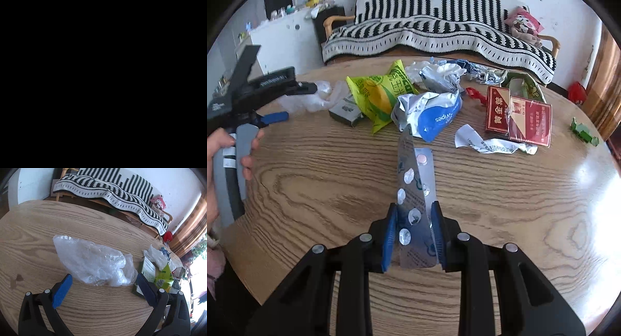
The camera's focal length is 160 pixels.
1. How far from the camera would you say the spot at 290,140 is? Round it.
19 centimeters
2. How far from the camera would you say the silver-blue wipes packet at 432,113 is? Round it.
15 centimeters
3. How far from the camera would you say the striped blanket at 440,34 is? Round it.
66 centimeters
4. How far from the camera would you say the spot at 306,182 is? Round it.
15 centimeters
5. How far from the camera would you say the yellow-green snack bag at 380,96 is? Round it.
15 centimeters
6. How far from the camera would you say the silver pill blister pack at 414,186 is? Round it.
11 centimeters
7. distance from camera to the crumpled paper at 491,145? Round it.
15 centimeters
